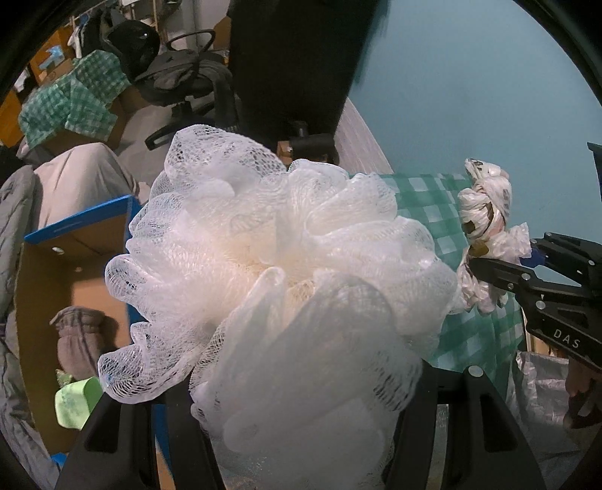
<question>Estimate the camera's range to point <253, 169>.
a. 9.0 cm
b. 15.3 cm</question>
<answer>a.</answer>
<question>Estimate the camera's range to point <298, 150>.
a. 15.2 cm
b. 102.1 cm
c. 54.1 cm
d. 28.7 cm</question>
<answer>b.</answer>
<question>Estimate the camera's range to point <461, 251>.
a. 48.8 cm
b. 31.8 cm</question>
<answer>b.</answer>
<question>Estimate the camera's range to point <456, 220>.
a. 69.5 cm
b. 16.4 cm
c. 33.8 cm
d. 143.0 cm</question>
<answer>c.</answer>
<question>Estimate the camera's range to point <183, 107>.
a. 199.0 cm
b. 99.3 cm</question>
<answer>b.</answer>
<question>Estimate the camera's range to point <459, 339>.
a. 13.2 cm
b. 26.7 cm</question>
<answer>b.</answer>
